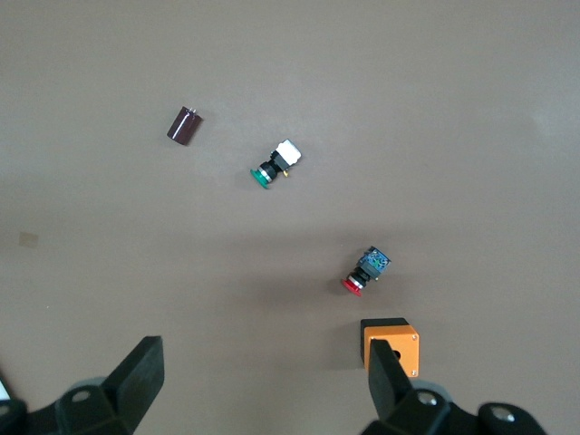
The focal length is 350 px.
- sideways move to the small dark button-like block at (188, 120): left by 141 mm
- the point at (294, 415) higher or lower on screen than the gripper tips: lower
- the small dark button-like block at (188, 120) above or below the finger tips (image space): above
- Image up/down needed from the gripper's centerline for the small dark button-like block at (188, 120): up
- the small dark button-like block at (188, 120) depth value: 523 mm
